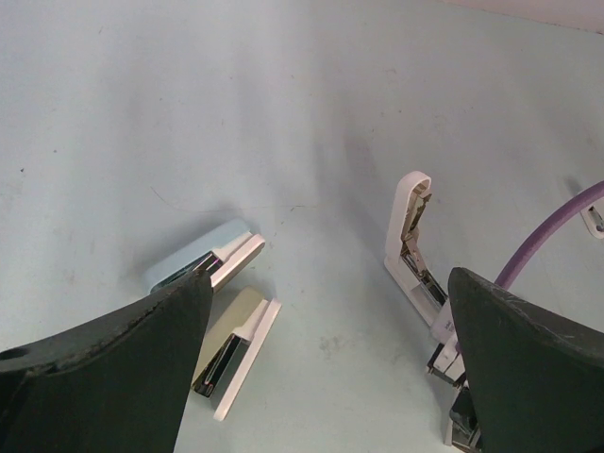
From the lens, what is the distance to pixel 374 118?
0.507 m

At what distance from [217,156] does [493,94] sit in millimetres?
416

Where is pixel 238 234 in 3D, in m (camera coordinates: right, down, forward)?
(-0.057, 0.007, 0.375)

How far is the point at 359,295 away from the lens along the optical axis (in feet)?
1.314

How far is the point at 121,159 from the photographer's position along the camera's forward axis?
41.0 centimetres

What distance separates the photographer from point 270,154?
1.476 feet

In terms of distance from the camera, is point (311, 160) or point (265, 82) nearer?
point (311, 160)

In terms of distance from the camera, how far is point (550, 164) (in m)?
0.543

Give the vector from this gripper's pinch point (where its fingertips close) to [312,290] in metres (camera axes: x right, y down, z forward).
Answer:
(0.001, 0.044, 0.244)

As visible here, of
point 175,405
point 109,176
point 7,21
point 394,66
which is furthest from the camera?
point 394,66

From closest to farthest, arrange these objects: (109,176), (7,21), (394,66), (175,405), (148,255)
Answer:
(175,405) → (148,255) → (109,176) → (7,21) → (394,66)

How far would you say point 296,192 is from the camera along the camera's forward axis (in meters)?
0.436

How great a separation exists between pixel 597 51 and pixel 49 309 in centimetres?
92.2

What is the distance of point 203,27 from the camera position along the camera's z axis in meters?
0.508

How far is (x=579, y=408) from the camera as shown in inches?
2.58

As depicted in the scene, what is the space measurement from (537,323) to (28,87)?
493 mm

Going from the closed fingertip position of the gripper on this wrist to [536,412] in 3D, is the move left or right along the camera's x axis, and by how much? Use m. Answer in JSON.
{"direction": "right", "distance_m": 0.039}

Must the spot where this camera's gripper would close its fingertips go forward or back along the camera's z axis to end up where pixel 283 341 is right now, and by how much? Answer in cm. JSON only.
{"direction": "forward", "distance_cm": 21.9}

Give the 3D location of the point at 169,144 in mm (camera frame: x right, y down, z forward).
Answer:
(-135, -84, 429)

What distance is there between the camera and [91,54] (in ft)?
1.497

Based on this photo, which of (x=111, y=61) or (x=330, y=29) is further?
(x=330, y=29)

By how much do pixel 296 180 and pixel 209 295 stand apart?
30.5cm

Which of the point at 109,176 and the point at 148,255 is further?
the point at 109,176

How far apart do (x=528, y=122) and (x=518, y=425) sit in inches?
23.48

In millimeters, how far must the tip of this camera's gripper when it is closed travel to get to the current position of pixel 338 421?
250

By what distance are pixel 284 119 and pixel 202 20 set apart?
0.172 metres

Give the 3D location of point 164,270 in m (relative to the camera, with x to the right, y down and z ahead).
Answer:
(-0.114, 0.037, 0.349)
